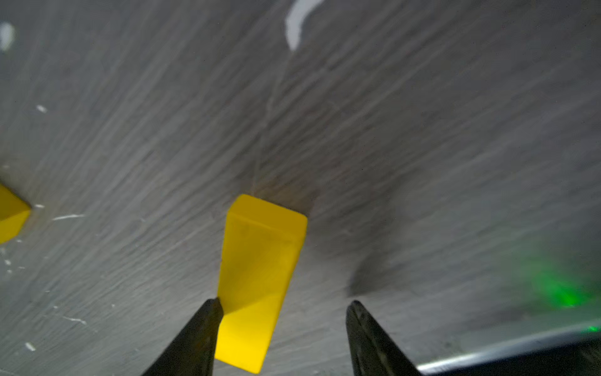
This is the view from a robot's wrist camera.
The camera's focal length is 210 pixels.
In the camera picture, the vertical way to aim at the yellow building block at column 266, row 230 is up.
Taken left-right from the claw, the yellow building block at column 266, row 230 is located 1 centimeter to the left.
